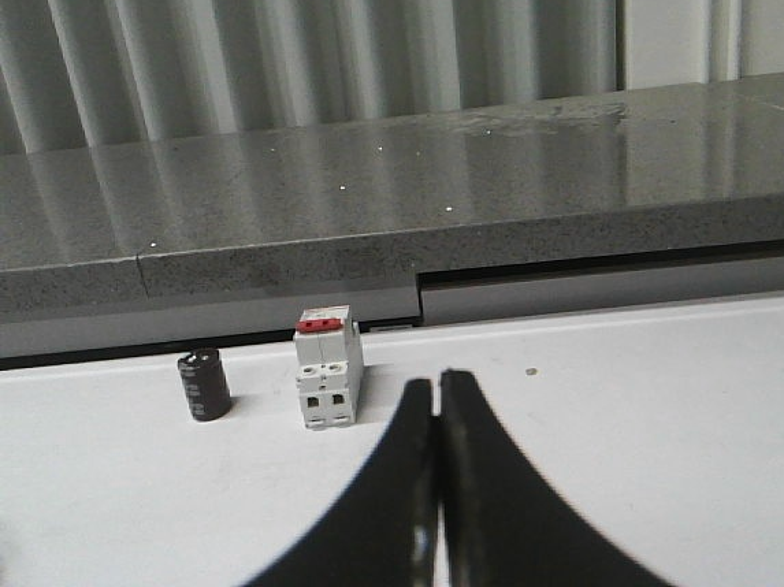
Q1. Let me know the depth of the small black cylinder @ (201, 374). In cm, please.
A1. 48.4 centimetres.

Q2. Length of the small black cylinder @ (201, 374), in cm?
A2. 5.1 centimetres.

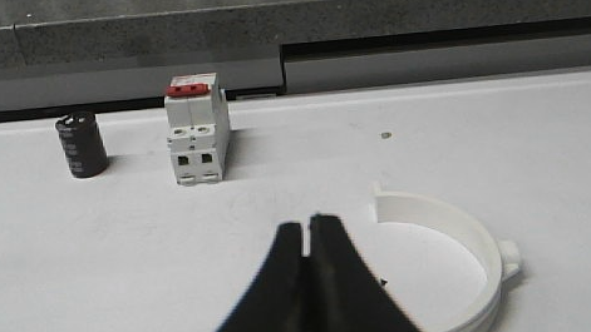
Q3. Let me know the depth of the small black cylinder @ (79, 137). In cm, please.
A3. 47.7 centimetres.

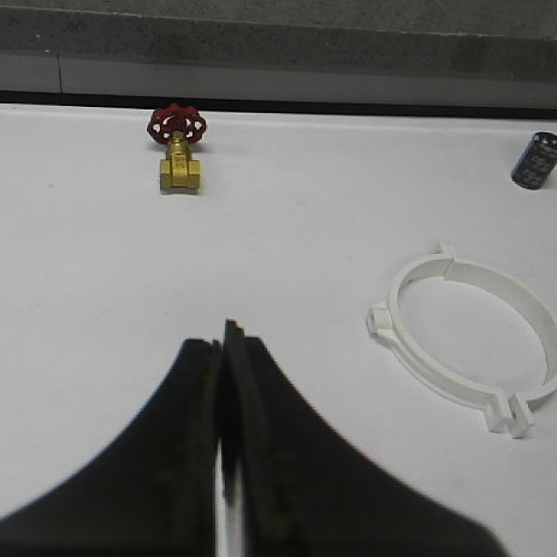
Q4. Let me know the depth of the small black cylinder @ (546, 148). In cm, please.
A4. 51.8 centimetres.

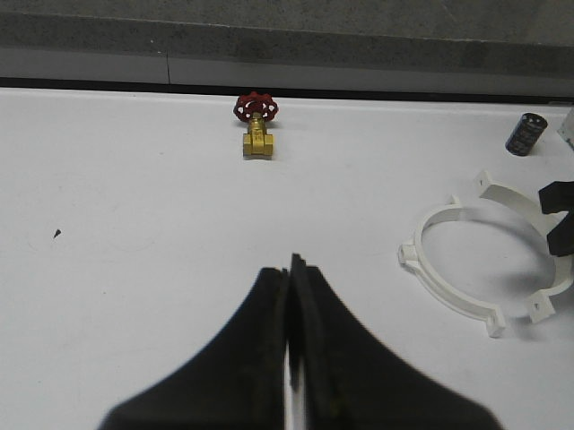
Q5. Let me know the depth of the small black cylinder @ (531, 125). In cm, please.
A5. 51.6 centimetres.

